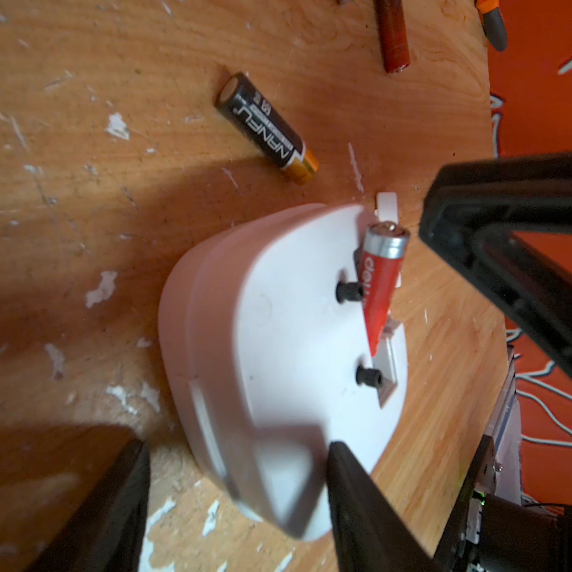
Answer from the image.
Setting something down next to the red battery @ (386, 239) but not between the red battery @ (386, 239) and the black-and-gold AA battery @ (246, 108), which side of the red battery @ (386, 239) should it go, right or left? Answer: Right.
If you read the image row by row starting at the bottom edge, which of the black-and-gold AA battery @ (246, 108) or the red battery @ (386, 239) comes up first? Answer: The red battery.
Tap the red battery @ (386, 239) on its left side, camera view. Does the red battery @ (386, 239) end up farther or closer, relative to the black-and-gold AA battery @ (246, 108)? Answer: Farther.
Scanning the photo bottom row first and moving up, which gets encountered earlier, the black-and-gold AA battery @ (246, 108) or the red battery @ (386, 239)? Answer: The red battery.
